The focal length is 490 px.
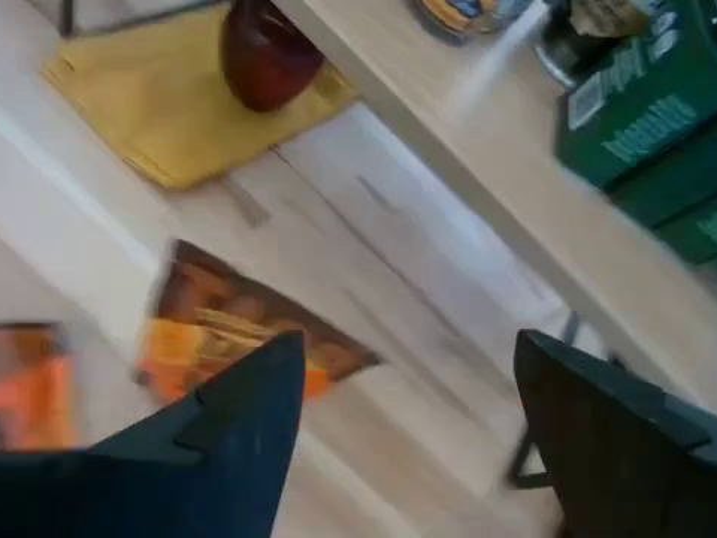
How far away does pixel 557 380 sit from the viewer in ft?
0.29

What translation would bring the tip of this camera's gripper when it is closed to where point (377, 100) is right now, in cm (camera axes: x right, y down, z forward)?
(-0.5, -9.0, 9.6)

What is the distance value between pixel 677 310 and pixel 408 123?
15.6cm

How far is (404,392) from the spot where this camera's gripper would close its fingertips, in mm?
213

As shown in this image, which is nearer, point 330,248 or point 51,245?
point 51,245

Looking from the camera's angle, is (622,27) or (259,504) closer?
(259,504)

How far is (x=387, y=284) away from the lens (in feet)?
1.13

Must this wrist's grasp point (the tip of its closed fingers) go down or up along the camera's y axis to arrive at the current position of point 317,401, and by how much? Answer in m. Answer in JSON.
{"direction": "down", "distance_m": 0.059}

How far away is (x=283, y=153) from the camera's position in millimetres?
351

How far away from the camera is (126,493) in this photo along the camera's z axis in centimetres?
4.1

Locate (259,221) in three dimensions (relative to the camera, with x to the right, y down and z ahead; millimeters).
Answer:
(-64, -31, 317)

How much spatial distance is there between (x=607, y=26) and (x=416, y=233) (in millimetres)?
186

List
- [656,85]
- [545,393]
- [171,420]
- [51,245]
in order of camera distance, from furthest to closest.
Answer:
[51,245]
[656,85]
[545,393]
[171,420]

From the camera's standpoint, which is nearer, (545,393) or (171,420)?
(171,420)

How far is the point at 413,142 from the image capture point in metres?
0.21

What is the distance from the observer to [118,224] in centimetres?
27.4

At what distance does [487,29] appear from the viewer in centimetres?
25.7

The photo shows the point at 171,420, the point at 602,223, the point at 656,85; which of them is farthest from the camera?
the point at 602,223

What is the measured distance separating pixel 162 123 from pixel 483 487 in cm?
30.9

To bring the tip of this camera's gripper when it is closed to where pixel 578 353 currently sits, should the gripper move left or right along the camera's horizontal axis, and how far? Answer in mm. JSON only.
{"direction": "right", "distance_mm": 27}

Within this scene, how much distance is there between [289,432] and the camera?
8.9 cm

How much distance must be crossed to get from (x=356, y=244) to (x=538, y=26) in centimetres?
18.2

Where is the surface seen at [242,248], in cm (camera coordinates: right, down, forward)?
(-7.2, -1.3, 30.4)

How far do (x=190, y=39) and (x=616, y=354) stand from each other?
0.34 m

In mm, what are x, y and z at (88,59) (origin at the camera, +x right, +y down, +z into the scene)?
(-166, -130, 300)

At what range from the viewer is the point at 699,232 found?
0.23 m

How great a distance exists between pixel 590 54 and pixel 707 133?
0.09 metres
